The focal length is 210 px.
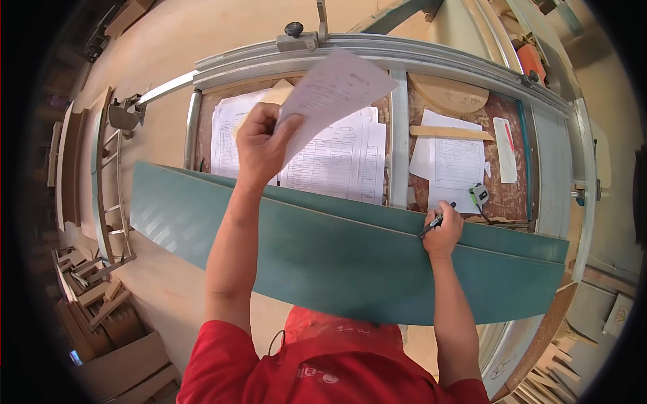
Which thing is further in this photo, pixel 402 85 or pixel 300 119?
pixel 402 85

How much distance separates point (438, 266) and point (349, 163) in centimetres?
35.5

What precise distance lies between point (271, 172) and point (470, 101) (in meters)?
0.638

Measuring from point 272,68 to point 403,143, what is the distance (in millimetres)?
429

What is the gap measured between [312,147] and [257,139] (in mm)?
293

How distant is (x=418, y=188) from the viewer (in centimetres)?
55.6

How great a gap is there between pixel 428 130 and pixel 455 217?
0.256 meters

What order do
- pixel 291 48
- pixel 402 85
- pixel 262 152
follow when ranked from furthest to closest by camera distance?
pixel 402 85 > pixel 291 48 > pixel 262 152

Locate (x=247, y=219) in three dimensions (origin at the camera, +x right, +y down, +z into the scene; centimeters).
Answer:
(-14.4, 3.6, 31.7)

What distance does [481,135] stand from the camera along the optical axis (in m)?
0.539

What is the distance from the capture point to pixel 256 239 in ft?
1.152

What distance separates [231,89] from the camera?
54.3 cm

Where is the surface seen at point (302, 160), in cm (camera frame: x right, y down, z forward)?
(-9.1, -10.1, 56.1)

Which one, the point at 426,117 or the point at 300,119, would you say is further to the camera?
the point at 426,117

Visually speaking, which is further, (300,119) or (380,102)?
(380,102)

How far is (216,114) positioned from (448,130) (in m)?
0.732

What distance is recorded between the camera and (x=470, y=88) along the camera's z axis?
1.675 feet

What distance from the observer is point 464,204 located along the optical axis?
1.824 feet

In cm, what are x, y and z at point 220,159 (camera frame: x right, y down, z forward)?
(-35.6, -11.9, 56.3)

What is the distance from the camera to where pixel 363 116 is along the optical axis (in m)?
0.551

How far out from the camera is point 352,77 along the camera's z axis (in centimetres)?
28.0

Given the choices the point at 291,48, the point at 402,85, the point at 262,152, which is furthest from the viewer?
the point at 402,85

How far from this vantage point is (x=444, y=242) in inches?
17.17
